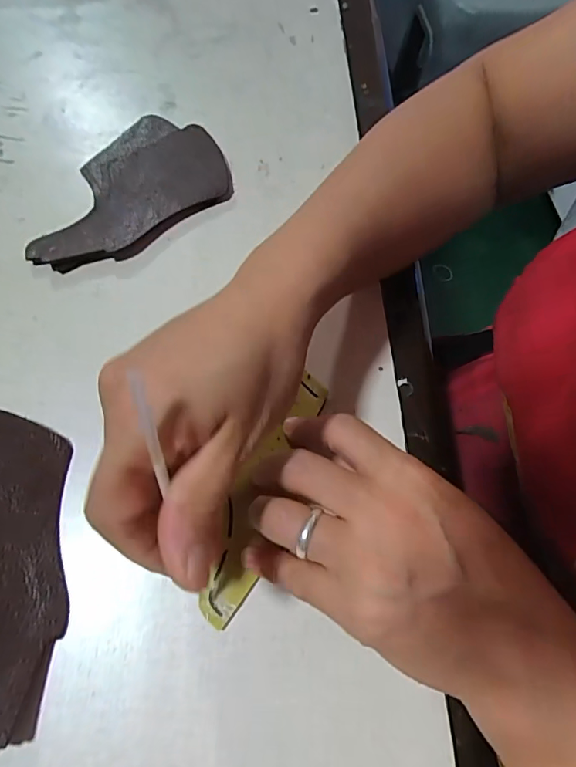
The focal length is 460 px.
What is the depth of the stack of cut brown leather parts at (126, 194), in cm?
32.9
